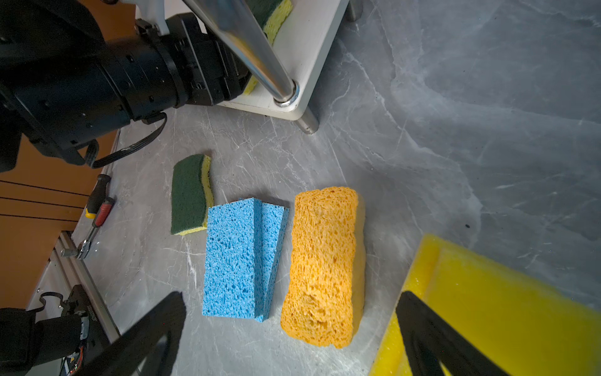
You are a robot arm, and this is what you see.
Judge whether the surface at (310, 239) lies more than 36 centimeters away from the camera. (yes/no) No
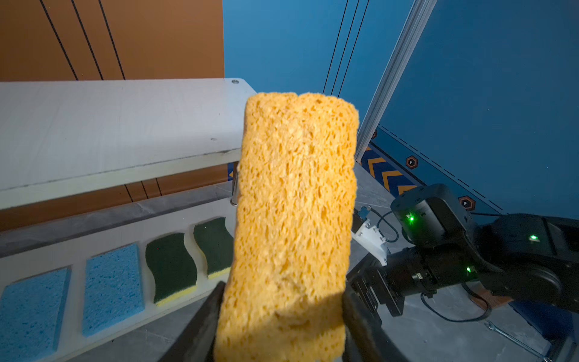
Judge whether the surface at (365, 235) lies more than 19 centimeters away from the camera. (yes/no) Yes
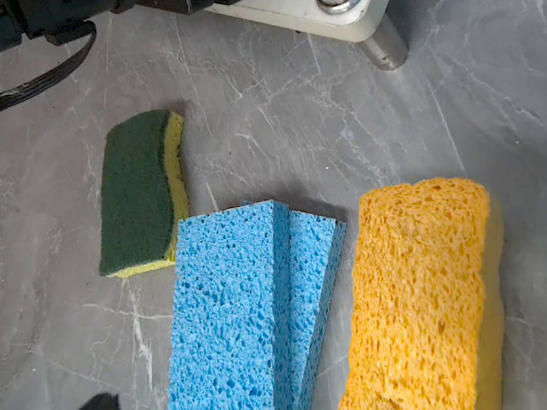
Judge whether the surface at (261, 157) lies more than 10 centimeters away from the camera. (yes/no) Yes
